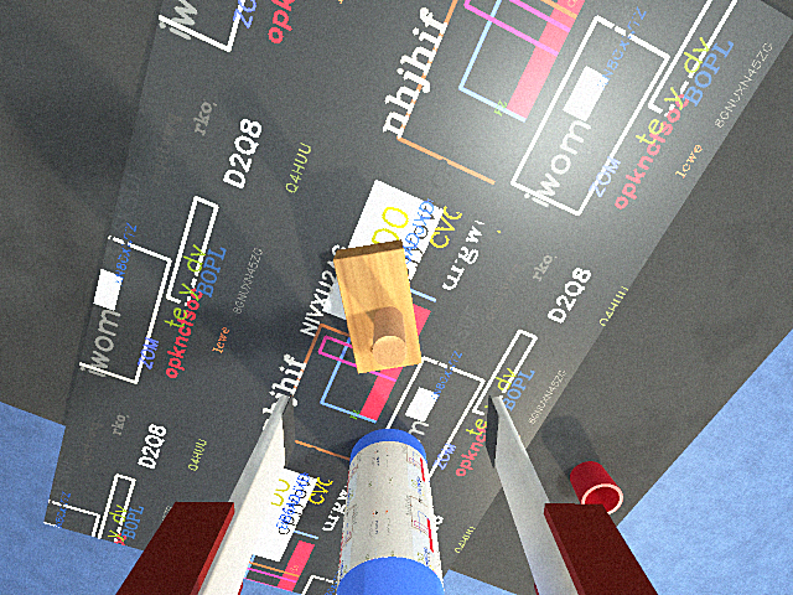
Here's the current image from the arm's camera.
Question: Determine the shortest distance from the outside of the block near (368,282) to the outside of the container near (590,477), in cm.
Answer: 16.9 cm

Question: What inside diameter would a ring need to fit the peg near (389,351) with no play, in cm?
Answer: 1.9 cm

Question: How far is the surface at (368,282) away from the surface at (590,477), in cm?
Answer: 23.4 cm

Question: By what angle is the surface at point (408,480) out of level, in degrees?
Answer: 90 deg

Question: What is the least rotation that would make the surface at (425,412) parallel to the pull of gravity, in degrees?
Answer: 90 deg

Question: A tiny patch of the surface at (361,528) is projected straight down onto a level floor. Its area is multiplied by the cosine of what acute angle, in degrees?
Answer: 90 deg

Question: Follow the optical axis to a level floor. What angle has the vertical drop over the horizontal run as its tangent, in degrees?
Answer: 70 deg

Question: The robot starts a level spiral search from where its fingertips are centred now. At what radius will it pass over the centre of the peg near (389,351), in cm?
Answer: 0.5 cm

